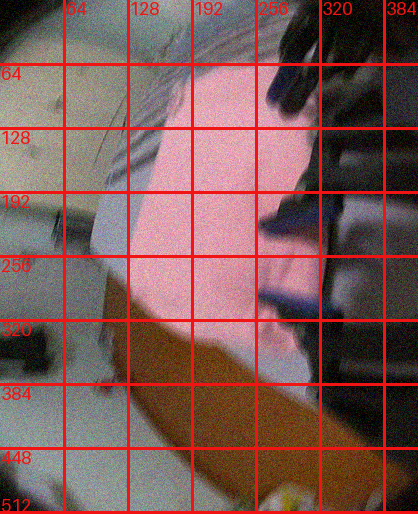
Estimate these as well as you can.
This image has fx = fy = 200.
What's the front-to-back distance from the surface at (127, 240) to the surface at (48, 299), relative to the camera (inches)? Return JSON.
{"answer_in": 42.4}
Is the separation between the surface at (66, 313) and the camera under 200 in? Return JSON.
{"answer": true}
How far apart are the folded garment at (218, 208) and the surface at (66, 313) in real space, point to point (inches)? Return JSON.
{"answer_in": 92.3}
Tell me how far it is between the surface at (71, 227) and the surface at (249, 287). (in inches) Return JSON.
{"answer_in": 65.1}
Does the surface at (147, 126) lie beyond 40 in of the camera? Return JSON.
{"answer": false}
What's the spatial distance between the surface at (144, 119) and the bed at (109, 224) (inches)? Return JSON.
{"answer_in": 17.1}
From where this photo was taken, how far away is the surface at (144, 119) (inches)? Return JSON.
{"answer_in": 22.9}
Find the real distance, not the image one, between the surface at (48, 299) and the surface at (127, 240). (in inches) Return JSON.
{"answer_in": 75.9}
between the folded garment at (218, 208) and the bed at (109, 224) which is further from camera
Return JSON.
{"answer": "bed"}
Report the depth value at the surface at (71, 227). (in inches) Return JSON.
{"answer_in": 49.7}
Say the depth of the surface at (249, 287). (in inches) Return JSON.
{"answer_in": 4.8}
